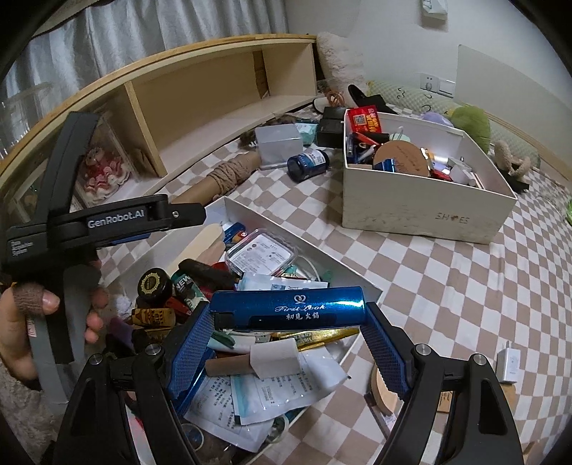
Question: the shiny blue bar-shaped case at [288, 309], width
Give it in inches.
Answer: Approximately 0.8 in

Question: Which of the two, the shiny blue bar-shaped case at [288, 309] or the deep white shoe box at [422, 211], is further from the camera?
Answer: The deep white shoe box

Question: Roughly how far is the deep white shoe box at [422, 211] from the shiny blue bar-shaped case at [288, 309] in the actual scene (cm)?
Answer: Approximately 28.1 cm

